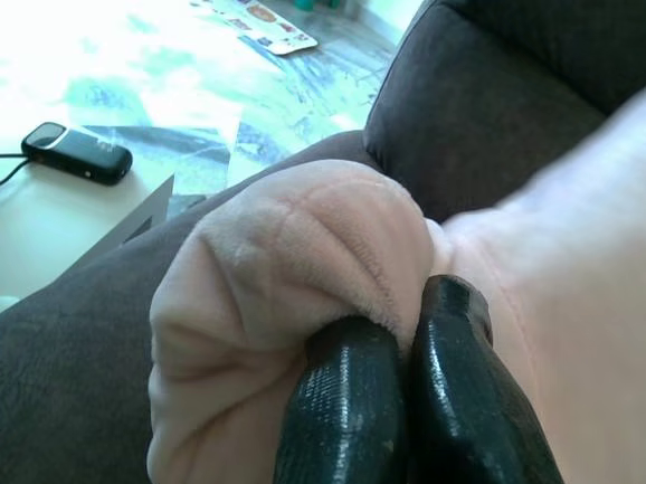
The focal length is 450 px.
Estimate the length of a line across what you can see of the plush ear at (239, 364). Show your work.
Real span ≈ 8.7 cm
Endpoints: (151, 476), (388, 179)
Span in the image = sqrt((388 - 151)^2 + (476 - 179)^2) = 380 px
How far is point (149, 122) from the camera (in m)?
1.30
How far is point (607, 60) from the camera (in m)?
0.43
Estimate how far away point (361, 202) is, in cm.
8.2
